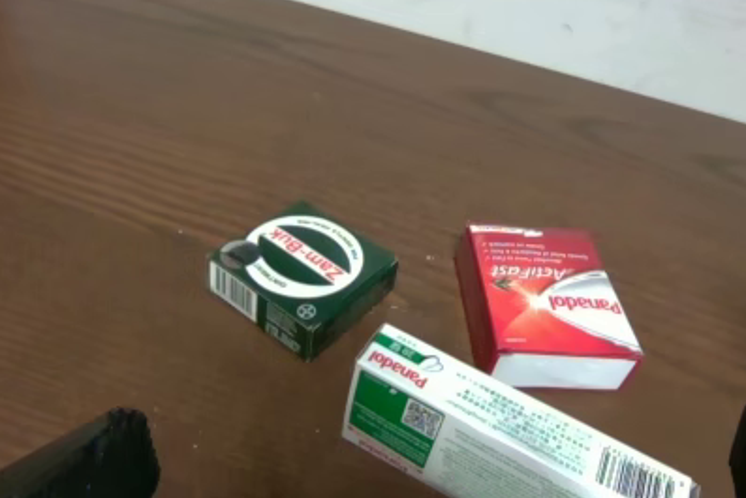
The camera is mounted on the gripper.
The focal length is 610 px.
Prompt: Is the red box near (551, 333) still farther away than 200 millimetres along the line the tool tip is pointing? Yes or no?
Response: no

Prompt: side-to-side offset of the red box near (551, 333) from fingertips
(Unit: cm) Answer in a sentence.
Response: Seen from the wrist camera, the red box near (551, 333) is offset from the fingertips by 5.5 centimetres to the right.

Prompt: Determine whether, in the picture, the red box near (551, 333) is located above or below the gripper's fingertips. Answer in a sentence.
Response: In the picture, the red box near (551, 333) is above the gripper's fingertips.

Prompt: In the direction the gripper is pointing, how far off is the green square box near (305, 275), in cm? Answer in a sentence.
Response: The forward offset of the green square box near (305, 275) from the gripper's fingertips along the gripper's axis is 17.0 centimetres.

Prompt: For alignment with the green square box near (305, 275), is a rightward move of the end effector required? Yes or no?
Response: no

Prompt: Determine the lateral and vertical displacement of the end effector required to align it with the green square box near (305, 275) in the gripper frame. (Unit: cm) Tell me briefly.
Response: Shift 5.7 centimetres to the left and 7.3 centimetres down.

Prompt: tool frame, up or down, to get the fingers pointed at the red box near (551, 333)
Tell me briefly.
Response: It's down in the gripper's frame.

